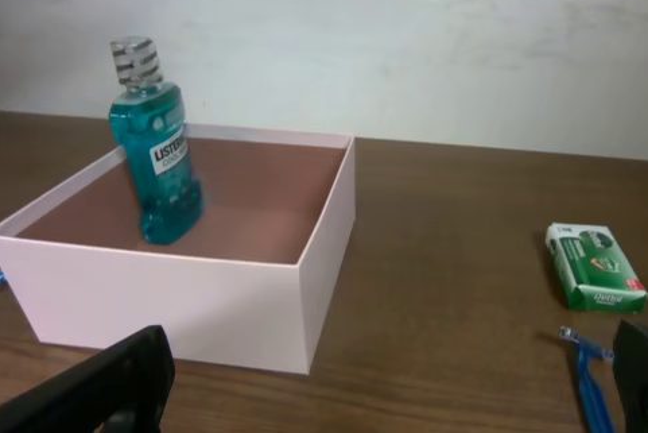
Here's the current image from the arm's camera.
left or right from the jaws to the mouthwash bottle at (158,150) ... left
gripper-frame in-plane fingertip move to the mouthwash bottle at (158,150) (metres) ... 0.183 left, then 0.047 down
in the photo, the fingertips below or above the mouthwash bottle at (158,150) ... below
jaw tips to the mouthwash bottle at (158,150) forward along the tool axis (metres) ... 0.261
